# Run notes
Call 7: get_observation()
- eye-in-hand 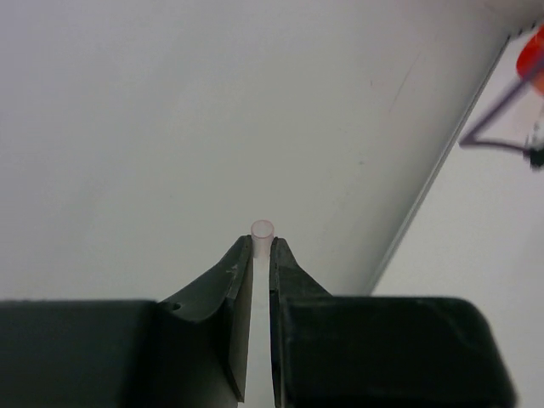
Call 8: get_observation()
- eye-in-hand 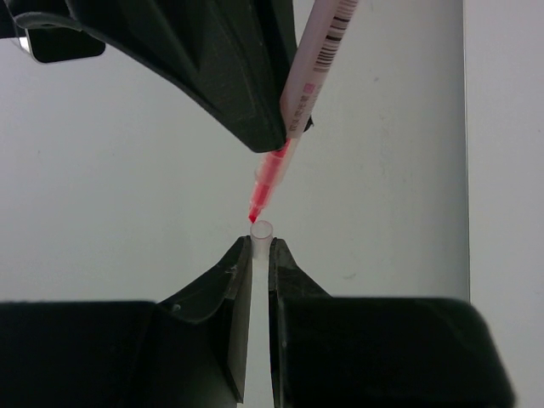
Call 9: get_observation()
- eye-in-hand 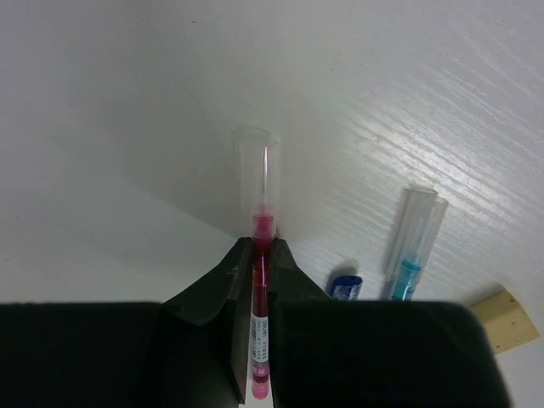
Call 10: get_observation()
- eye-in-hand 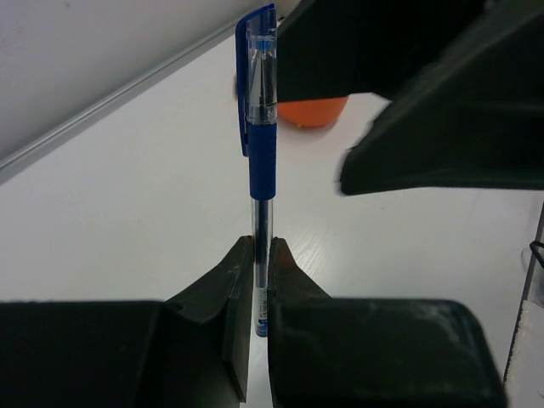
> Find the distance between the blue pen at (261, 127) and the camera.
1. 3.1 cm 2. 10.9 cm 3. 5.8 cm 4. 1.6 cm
2.
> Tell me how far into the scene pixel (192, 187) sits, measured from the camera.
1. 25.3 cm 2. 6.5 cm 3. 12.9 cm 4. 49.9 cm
4.
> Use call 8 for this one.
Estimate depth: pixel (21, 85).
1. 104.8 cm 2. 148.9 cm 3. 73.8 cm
3.
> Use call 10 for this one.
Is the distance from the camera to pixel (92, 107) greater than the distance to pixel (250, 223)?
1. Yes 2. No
1.
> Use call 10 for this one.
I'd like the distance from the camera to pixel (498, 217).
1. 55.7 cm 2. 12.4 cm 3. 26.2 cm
1.
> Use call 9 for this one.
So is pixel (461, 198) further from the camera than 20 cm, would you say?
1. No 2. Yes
1.
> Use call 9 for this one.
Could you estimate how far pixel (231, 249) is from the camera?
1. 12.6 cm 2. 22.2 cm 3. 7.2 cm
1.
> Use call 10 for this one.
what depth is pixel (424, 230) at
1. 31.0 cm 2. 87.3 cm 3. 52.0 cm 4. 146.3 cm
3.
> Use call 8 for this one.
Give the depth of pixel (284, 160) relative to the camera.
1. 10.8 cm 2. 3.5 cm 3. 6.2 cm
1.
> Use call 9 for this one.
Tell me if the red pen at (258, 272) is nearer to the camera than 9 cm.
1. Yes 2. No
2.
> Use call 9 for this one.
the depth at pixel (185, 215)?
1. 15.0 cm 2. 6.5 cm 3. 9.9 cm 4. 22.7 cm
1.
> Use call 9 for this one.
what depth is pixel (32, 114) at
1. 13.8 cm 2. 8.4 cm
1.
